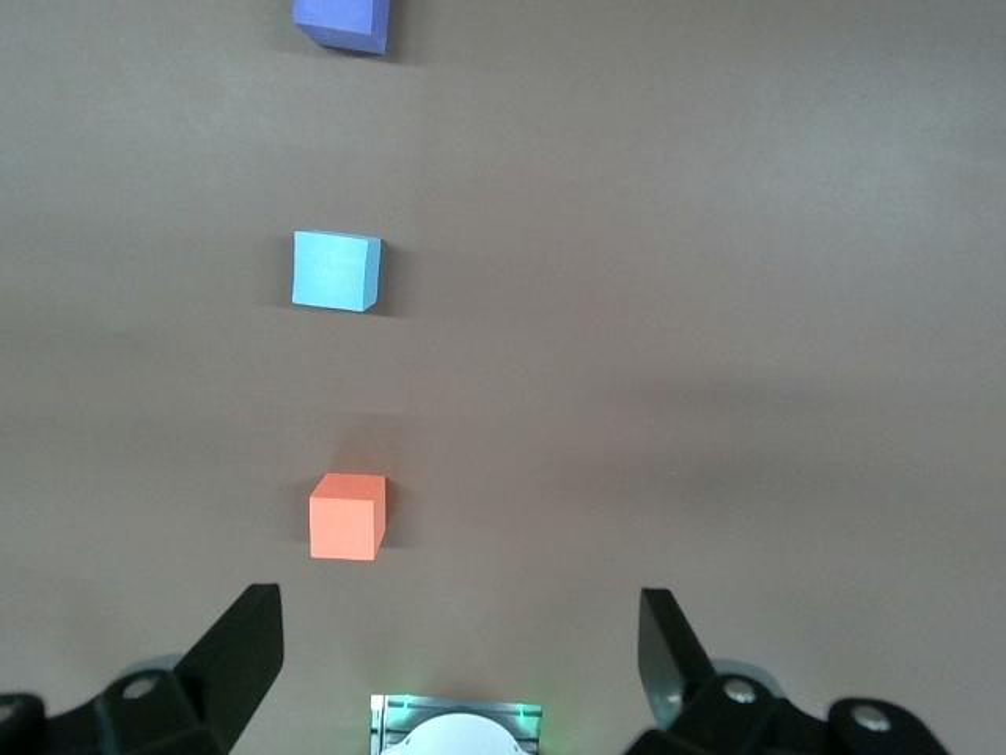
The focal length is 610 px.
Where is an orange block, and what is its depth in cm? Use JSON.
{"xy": [349, 518], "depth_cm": 56.9}
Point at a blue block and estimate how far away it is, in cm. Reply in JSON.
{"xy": [337, 272], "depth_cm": 50.9}
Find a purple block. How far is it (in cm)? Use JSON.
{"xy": [343, 24], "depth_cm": 45.9}
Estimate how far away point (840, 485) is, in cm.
63.3
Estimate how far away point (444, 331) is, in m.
0.58
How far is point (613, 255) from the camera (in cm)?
56.7
